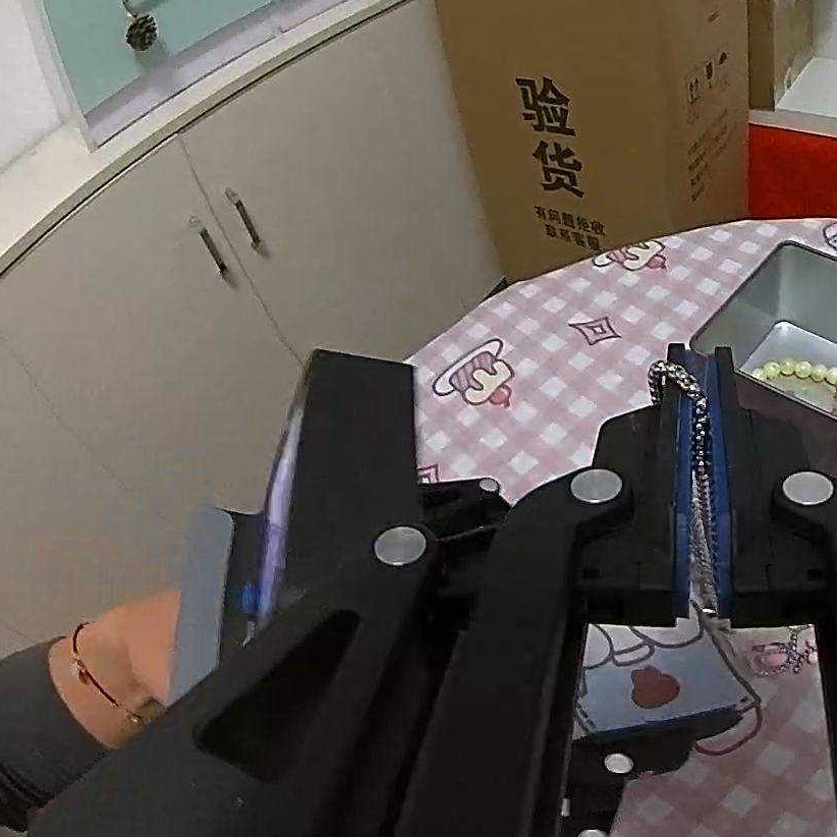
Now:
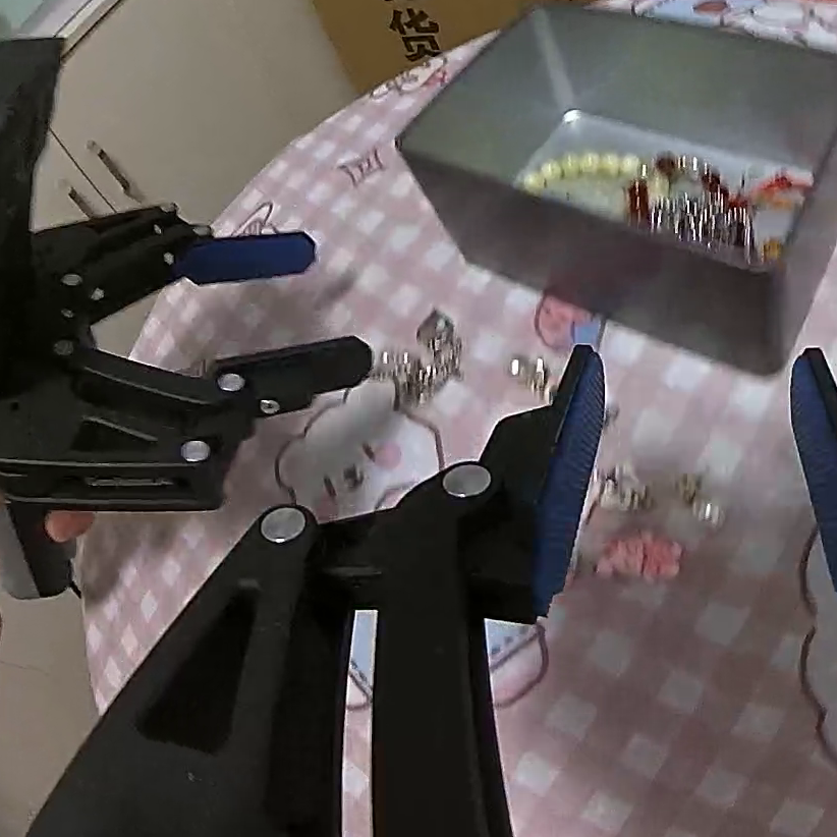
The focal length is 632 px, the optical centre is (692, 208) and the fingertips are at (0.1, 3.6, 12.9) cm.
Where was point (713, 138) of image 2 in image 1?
out of view
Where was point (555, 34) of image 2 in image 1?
[794, 270]
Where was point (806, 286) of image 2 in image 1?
out of view
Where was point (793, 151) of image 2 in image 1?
out of view
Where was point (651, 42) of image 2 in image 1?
out of view
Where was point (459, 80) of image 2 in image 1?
[732, 300]
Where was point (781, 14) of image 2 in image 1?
out of view
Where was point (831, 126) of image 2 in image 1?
out of view
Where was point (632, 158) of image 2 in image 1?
[836, 369]
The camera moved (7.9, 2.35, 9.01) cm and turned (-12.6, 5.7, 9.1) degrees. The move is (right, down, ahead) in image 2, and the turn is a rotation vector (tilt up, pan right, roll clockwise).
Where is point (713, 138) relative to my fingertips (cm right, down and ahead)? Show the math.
In image 1: out of view, so can't triangulate
Depth ~ 26.9 cm
Right of the camera = (x - centre x) * depth / focal length = (713 - 692) * 26.9 / 632 = 0.9 cm
Down from the camera = (y - centre y) * depth / focal length = (138 - 208) * 26.9 / 632 = -3.0 cm
From the fingertips = (right, down, depth) - fingertips = (0.9, -3.0, 26.9) - (0.1, 3.6, 12.9) = (0.8, -6.6, 14.0) cm
Would closing now pinch that exact spot? no
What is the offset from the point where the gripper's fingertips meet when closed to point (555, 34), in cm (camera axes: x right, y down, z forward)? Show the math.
In image 1: (794, 270)
Lens distortion: small
Without the rotation = (794, 270) rotated by (12.6, -5.7, -9.1) degrees = (728, 119)
Disparity in x = 728 - 555 = 173 px
Pixels from centre = 728 - 692 = 36 px
Depth = (focal length * move right - pixels from centre * move ahead) / disparity = (632 * 7.9 - 36 * 9.01) / 173 = (4992.8 - 324.36) / 173 = 4668.44 / 173 = 27.0 cm
Right of the camera ~ -6.1 cm
Down from the camera ~ -7.8 cm
From the fingertips = (right, down, depth) - fingertips = (-6.1, -7.8, 27.0) - (0.1, 3.6, 12.9) = (-6.2, -11.4, 14.1) cm
Would closing now pinch that exact spot? no
